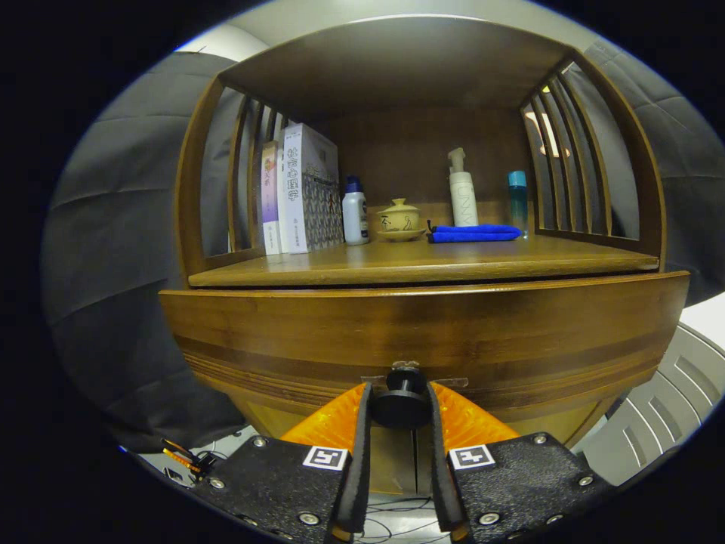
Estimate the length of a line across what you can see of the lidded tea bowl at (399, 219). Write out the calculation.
Physical span ~ 7.1 cm
Opposite edges: (378, 221), (421, 219)
Apparent span = sqrt((421 - 378)**2 + (221 - 219)**2) = 43 px
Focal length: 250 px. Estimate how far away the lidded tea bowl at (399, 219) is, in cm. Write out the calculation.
Distance from the camera = focal length * physical span / apparent span = 250 * 7.1 / 43 = 41.3 cm
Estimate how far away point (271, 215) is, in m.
0.361
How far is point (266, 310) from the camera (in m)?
0.175
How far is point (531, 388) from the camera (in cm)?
16.4
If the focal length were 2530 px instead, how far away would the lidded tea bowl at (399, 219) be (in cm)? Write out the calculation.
Distance from the camera = focal length * physical span / apparent span = 2530 * 7.1 / 43 = 417.7 cm
